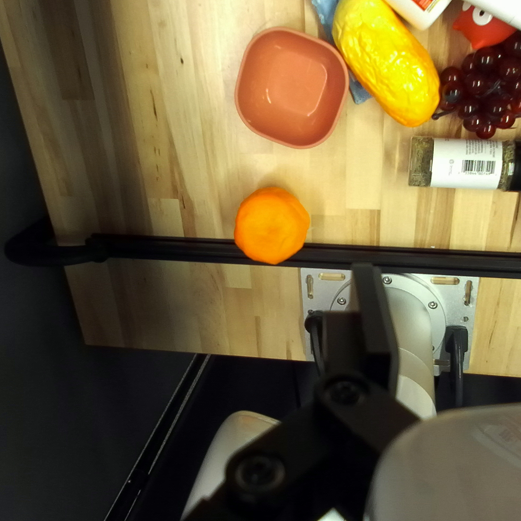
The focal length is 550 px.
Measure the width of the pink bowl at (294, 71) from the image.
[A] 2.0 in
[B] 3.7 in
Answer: B
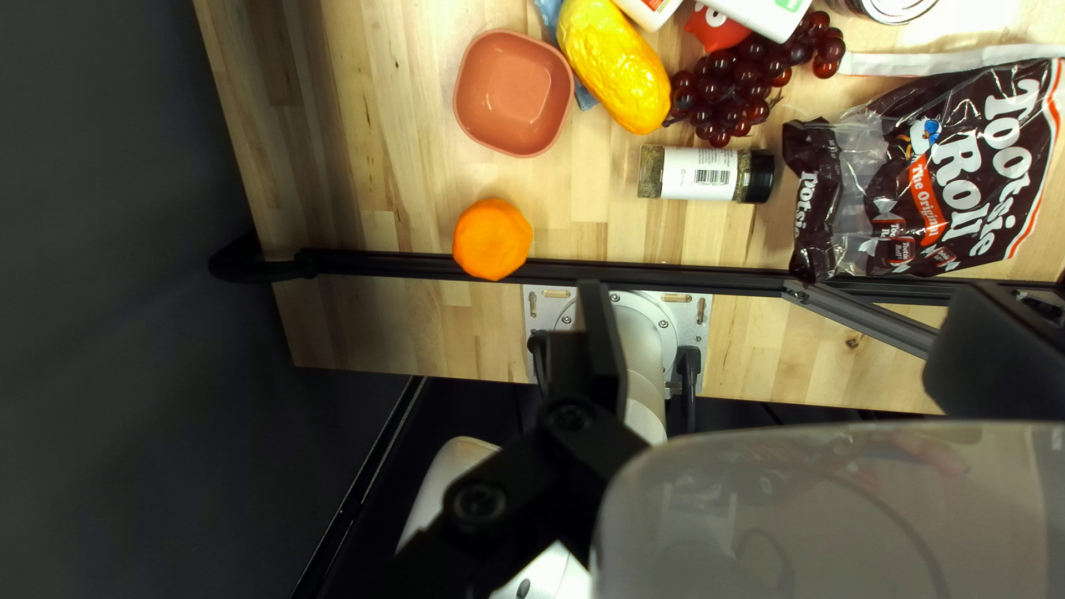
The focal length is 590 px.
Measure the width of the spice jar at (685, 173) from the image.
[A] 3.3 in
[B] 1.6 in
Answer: B
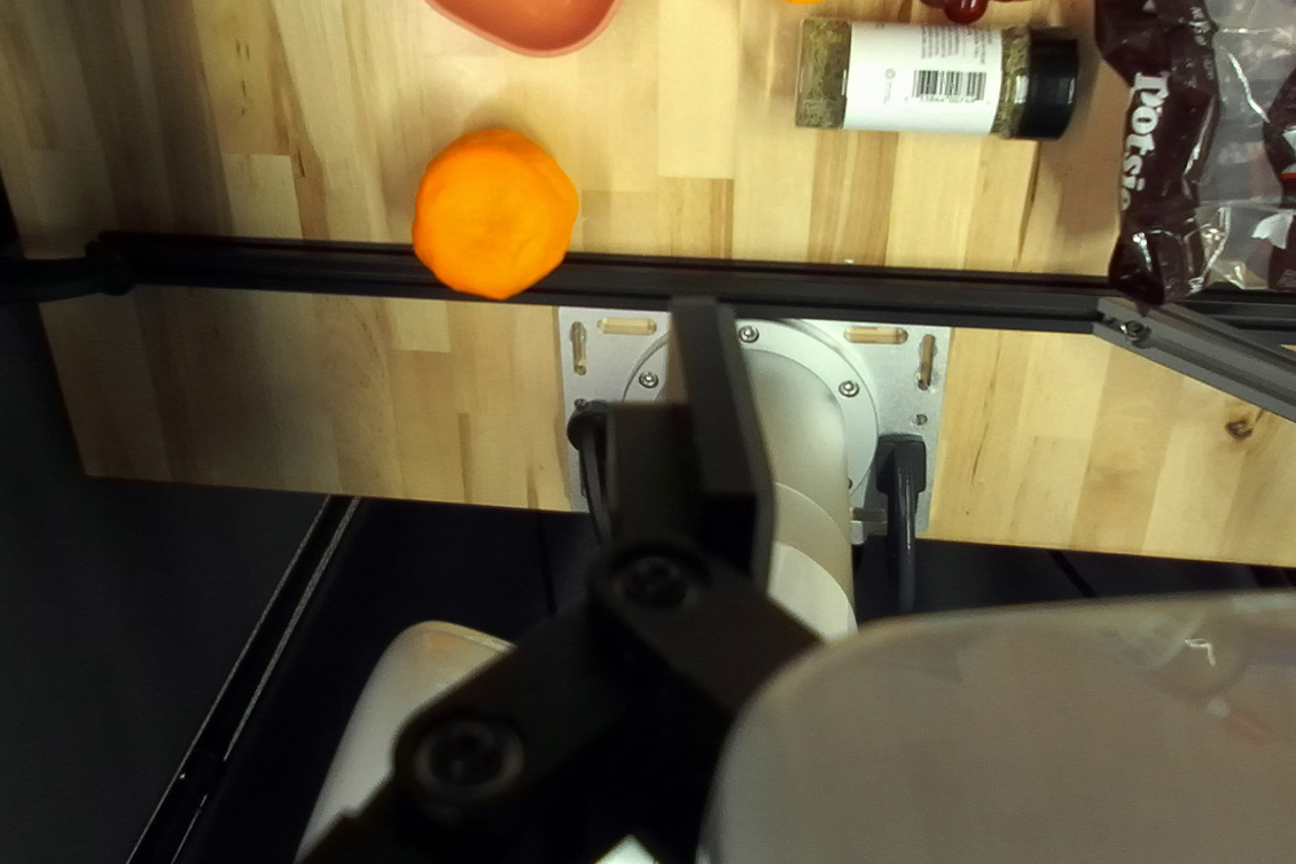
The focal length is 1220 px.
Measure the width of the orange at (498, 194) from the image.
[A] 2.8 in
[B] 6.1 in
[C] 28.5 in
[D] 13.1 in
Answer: A
